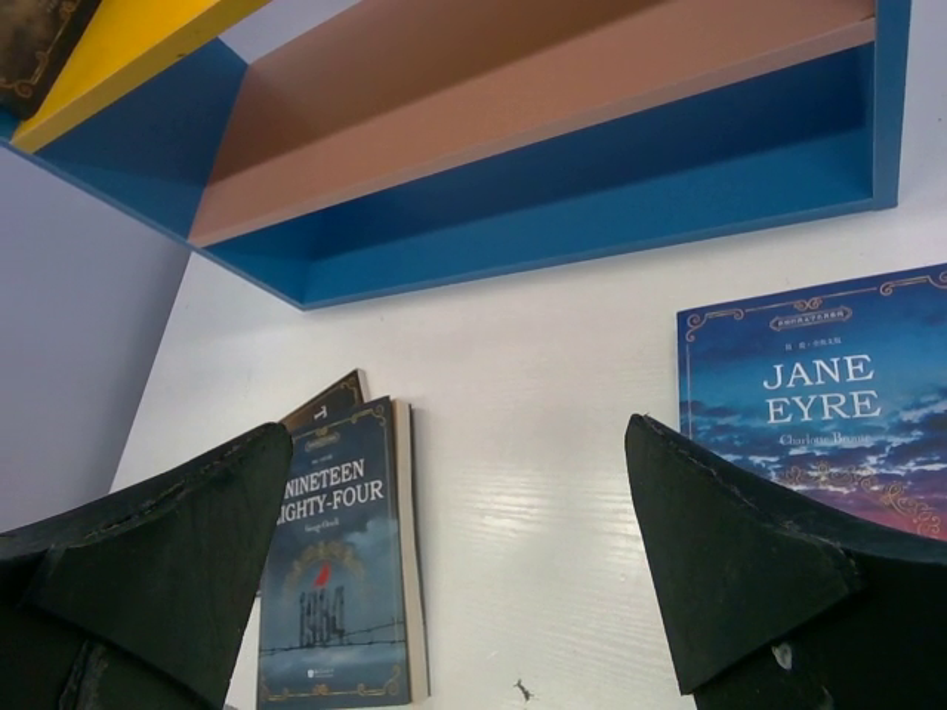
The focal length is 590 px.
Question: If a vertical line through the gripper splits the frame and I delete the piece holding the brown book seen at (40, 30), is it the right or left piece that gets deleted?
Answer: left

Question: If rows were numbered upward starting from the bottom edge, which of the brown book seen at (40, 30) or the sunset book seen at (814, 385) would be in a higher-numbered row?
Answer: the brown book

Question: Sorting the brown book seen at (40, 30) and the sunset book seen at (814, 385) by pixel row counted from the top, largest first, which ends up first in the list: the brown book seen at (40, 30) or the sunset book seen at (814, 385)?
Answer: the sunset book

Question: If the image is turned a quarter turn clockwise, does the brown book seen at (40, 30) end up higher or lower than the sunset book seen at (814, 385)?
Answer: higher

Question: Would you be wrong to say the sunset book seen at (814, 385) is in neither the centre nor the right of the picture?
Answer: yes

